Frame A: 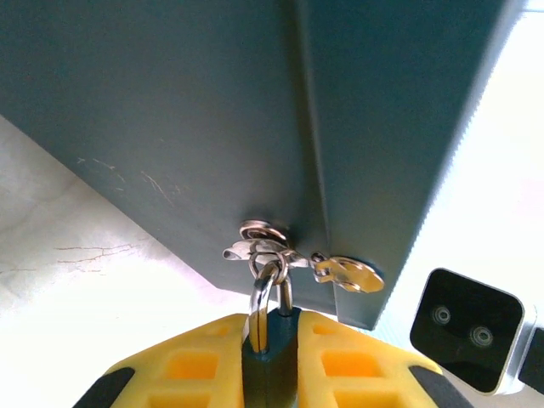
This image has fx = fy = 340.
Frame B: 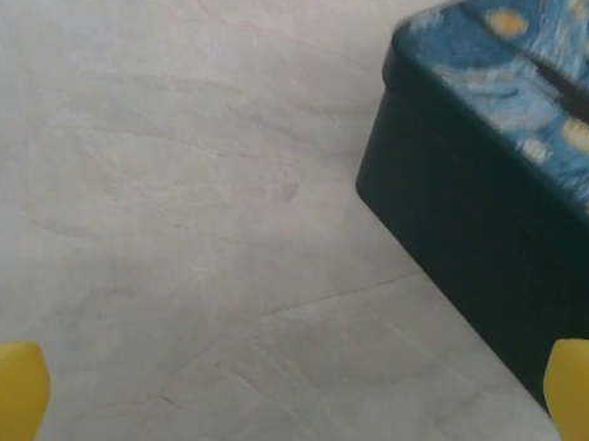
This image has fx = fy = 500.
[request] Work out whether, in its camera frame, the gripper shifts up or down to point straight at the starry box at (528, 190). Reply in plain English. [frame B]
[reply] It's up.
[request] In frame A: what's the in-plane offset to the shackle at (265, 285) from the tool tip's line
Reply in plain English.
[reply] Correction is 0.1 centimeters to the left and 2.2 centimeters up.
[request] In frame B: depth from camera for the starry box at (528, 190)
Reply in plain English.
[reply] About 12.5 centimeters from the camera.
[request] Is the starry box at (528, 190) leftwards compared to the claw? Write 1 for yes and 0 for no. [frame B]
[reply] 0
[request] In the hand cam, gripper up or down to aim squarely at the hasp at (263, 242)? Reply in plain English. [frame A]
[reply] Should be up.
